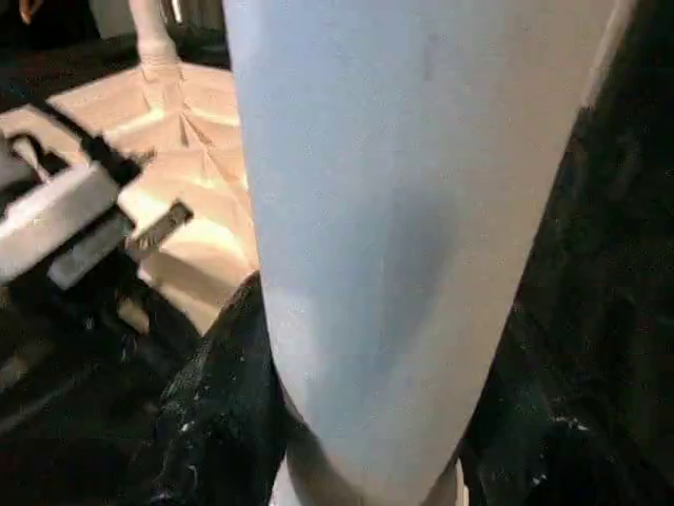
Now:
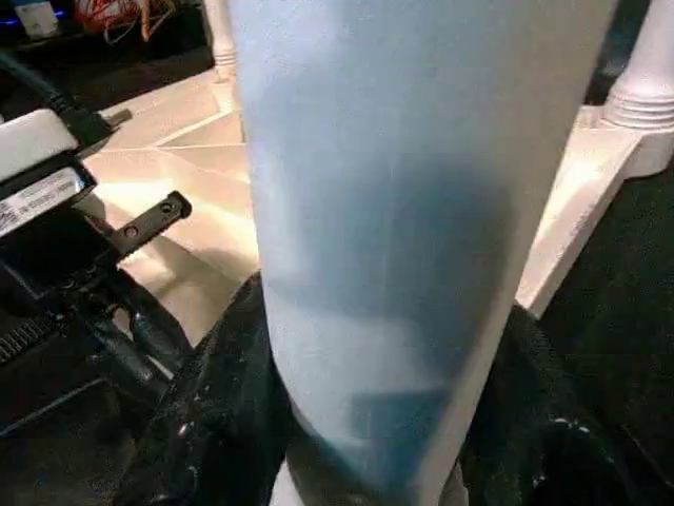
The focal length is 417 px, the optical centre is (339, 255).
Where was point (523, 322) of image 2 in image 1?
on the gripper
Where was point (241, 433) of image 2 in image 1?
on the gripper
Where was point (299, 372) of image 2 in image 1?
on the gripper
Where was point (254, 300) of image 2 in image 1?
on the gripper
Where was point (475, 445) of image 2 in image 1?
on the gripper
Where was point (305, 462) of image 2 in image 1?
on the gripper
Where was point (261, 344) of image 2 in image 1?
on the gripper
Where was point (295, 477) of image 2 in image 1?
on the gripper
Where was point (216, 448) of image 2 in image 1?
on the gripper
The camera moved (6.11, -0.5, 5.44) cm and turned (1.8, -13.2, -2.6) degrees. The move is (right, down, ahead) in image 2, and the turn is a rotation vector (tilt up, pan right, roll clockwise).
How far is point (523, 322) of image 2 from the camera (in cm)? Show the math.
Match in image 1: it moves with the camera, so can't triangulate
Depth by eye: about 7.8 cm
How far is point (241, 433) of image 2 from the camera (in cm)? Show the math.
Match in image 1: it moves with the camera, so can't triangulate
Depth by eye: about 6.2 cm
